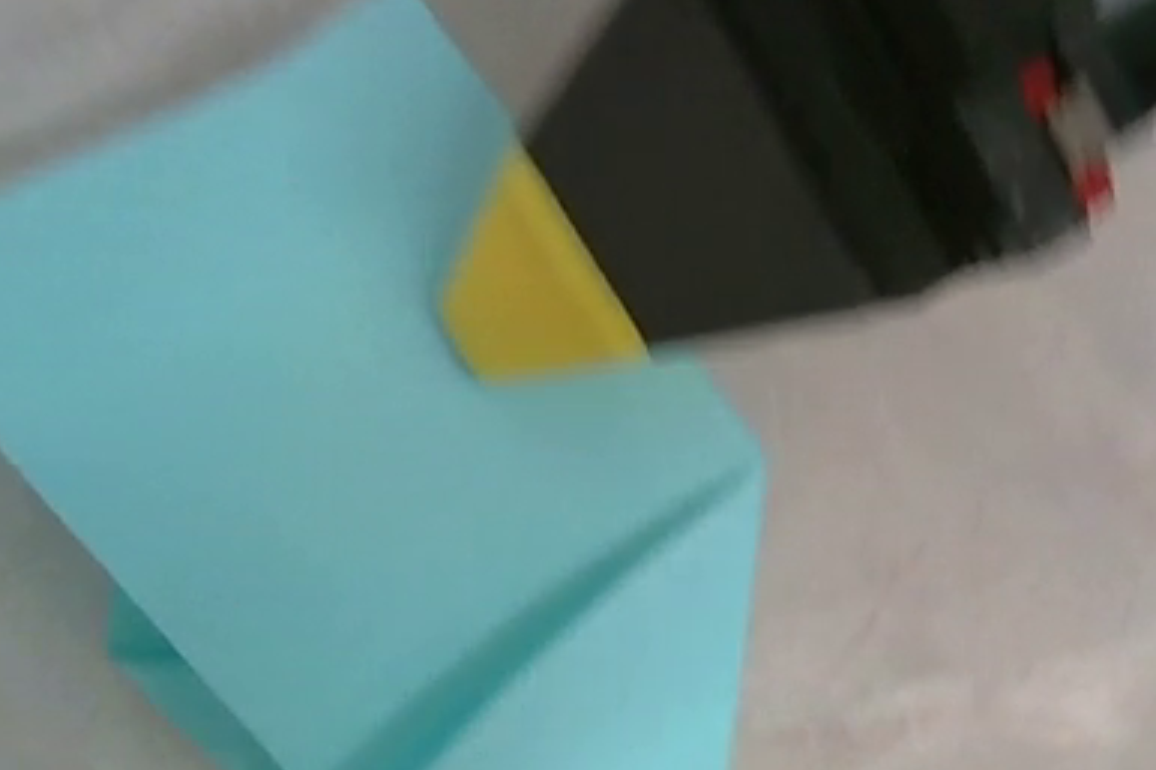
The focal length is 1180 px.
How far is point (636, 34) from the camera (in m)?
0.159
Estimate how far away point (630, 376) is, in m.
0.212
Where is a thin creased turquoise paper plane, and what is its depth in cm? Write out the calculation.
Location: (438, 603)
Edge pixels: (207, 750), (704, 379)
Apparent span = sqrt((704 - 207)^2 + (750 - 379)^2) = 620 px
True span: about 10.8 cm
Distance = focal length * true span / apparent span = 1180 * 10.8 / 620 = 20.6 cm
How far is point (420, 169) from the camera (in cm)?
19.9
